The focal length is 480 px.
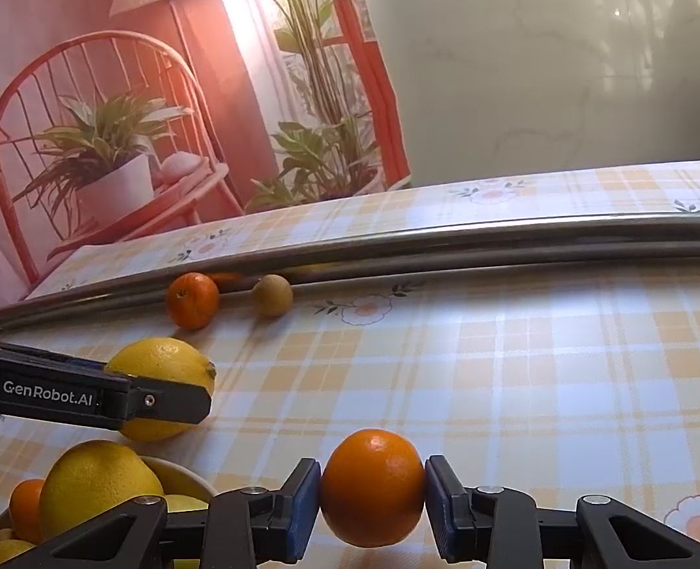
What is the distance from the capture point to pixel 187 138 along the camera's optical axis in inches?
32.93

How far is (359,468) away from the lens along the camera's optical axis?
0.407ft

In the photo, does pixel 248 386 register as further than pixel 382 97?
No

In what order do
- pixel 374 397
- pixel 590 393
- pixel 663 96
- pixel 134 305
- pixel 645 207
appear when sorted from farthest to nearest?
pixel 663 96 → pixel 134 305 → pixel 645 207 → pixel 374 397 → pixel 590 393

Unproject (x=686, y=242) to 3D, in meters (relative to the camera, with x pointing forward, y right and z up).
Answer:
(0.235, 0.194, 0.032)

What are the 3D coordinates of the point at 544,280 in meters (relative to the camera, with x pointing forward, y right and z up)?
(0.267, 0.112, 0.005)

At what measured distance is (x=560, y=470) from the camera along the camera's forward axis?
0.165 metres

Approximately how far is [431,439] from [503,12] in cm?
124.1

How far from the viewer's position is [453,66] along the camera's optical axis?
1.196 m

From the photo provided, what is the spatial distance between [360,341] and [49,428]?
232 millimetres

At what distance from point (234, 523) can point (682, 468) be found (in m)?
0.164

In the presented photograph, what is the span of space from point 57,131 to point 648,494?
2.798ft

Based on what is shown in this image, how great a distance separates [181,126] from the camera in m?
0.822

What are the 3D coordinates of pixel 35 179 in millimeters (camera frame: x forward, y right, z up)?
(658, -505, 187)

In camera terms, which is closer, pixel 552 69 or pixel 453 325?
pixel 453 325

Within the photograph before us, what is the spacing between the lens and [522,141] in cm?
126.5

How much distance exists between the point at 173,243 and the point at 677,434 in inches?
19.31

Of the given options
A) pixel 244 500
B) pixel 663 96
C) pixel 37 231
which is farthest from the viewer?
pixel 663 96

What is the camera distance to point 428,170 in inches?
53.69

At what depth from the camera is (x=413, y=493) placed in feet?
0.403

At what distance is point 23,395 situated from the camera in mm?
139

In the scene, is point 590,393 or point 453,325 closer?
point 590,393

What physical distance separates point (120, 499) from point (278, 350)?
14.1 centimetres
